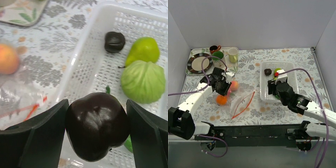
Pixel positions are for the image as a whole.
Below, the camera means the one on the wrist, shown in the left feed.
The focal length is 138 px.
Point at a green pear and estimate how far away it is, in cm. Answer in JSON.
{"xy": [144, 50], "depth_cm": 32.5}
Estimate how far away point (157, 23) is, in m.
0.328
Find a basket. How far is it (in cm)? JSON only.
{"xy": [92, 66], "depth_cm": 35.0}
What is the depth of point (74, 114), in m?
0.117
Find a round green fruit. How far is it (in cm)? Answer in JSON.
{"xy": [143, 81], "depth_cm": 27.5}
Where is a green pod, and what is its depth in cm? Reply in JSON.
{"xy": [128, 144], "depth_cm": 29.5}
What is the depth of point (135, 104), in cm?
12.4
